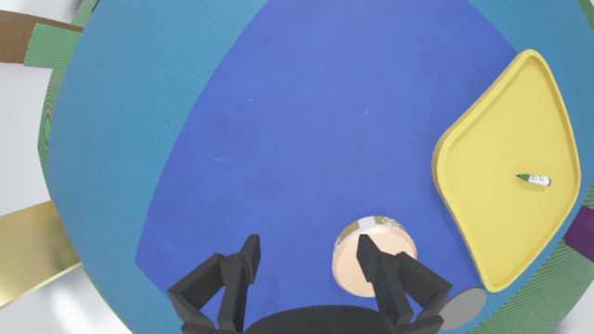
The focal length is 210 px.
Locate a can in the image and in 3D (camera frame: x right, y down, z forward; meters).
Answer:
(347,248), at (0.046, 0.073, 0.180)

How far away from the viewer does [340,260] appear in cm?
18.3

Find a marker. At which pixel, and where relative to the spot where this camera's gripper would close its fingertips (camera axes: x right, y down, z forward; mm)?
(535, 179), offset (284, -47, -14)

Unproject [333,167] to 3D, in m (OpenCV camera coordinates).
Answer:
(0.036, 0.000, 0.207)

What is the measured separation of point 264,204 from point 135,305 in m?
0.495

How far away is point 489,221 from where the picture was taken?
0.176 m

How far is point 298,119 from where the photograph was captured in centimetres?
20.6

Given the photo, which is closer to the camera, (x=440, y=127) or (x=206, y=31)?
(x=440, y=127)

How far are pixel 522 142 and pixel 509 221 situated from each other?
0.100 metres

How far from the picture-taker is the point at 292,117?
0.207 metres

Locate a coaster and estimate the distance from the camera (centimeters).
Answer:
(462, 307), 19.4 centimeters

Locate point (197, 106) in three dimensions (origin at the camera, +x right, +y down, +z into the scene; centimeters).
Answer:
(-11.7, -7.1, 22.6)

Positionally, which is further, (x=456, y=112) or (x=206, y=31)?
(x=206, y=31)

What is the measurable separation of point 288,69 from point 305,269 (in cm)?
22.2

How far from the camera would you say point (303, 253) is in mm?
227

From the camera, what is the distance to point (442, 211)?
191 millimetres

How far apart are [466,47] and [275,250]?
1.053 feet

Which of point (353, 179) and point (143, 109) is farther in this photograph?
point (143, 109)

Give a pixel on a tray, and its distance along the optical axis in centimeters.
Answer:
(497,165), 16.6 centimeters

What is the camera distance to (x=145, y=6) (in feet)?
0.730

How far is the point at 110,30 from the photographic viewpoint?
0.244 metres
